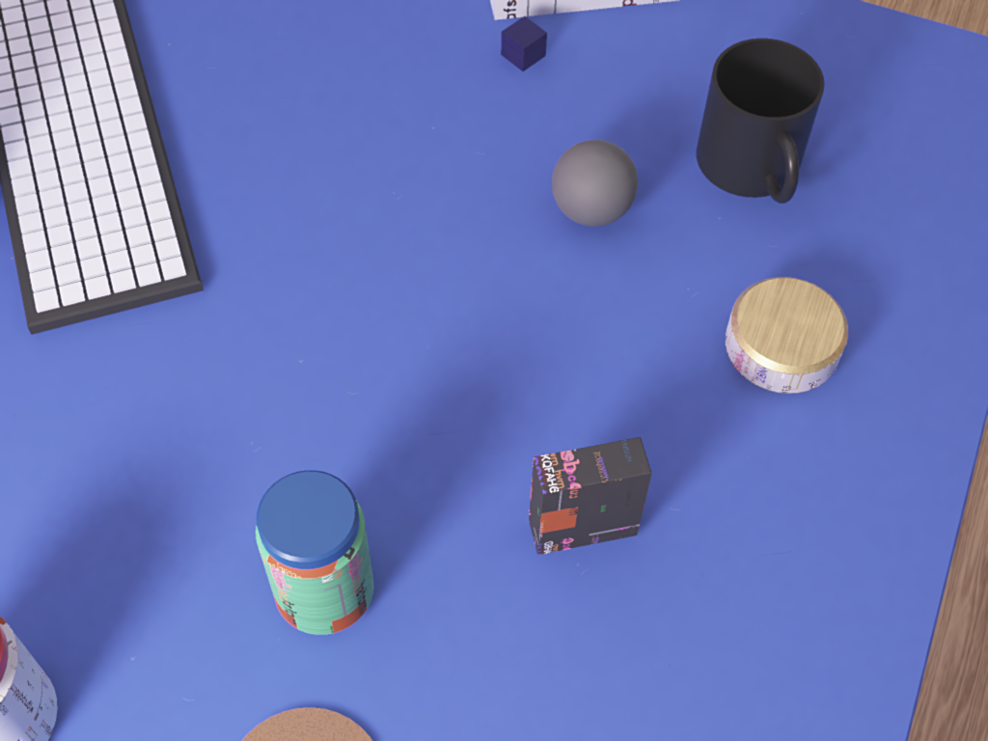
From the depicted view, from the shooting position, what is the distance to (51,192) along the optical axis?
42.36 inches

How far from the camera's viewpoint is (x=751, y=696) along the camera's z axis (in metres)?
0.887

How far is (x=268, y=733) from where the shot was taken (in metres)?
0.866

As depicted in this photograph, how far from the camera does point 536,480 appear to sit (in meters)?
0.876

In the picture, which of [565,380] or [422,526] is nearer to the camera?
[422,526]

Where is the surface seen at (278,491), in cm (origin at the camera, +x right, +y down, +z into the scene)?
(-13.0, 7.3, 82.9)

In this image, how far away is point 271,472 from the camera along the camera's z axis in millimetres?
968

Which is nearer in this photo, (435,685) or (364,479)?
(435,685)

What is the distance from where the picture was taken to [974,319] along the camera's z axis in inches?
41.13

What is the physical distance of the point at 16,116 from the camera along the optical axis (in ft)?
3.665

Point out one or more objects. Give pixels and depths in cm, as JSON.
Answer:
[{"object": "ball", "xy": [594, 182], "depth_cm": 103.4}, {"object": "cube", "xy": [523, 43], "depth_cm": 115.3}]

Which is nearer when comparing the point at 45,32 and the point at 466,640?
the point at 466,640

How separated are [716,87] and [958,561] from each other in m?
0.924

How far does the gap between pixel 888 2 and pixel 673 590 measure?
161.9 cm

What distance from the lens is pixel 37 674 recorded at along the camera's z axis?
834 mm

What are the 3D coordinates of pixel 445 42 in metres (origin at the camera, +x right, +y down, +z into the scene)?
(-0.042, -0.283, 1.190)

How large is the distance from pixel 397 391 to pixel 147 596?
22.7cm

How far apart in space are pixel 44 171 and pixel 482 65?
1.217ft
